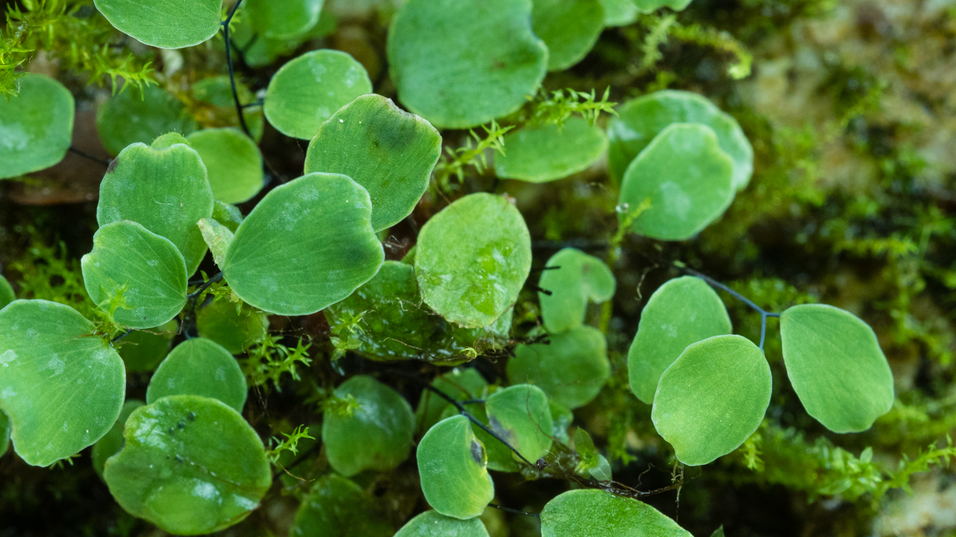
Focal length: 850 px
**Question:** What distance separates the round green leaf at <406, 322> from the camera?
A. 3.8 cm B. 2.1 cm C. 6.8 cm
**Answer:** C

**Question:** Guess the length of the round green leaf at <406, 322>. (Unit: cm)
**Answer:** 1.4 cm

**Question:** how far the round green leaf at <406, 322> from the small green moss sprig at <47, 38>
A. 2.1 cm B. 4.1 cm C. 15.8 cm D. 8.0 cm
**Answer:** B

